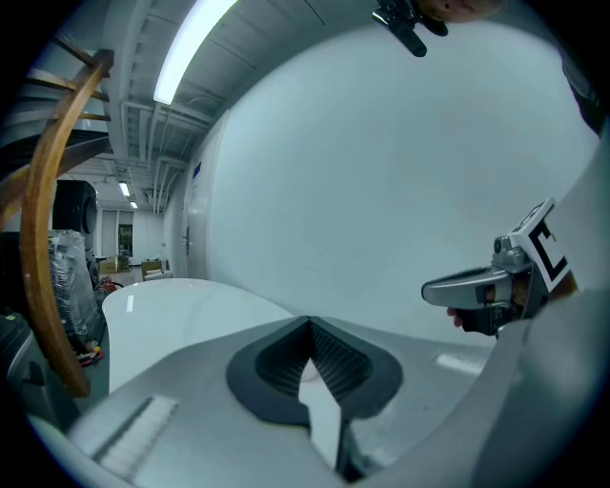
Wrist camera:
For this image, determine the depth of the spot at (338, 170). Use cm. 37.6
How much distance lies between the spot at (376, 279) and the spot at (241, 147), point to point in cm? 89.1
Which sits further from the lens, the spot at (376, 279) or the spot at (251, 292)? spot at (251, 292)
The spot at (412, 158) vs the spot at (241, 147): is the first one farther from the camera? nope
